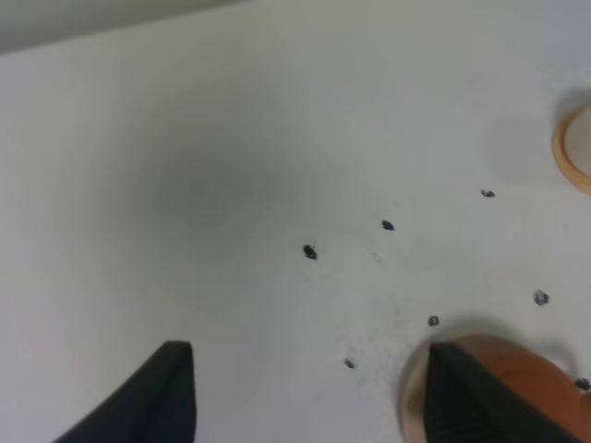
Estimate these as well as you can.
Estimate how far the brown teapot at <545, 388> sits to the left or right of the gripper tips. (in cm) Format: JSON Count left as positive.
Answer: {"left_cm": -14}
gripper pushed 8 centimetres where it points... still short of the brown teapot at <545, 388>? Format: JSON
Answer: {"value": true}
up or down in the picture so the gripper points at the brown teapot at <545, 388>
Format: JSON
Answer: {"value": "down"}
